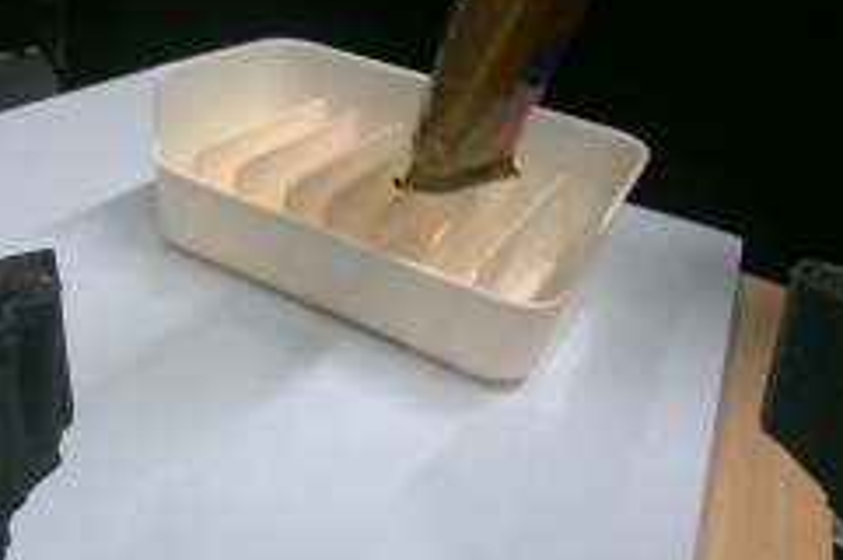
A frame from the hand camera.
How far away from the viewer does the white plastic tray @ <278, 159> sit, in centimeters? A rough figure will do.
approx. 39 cm
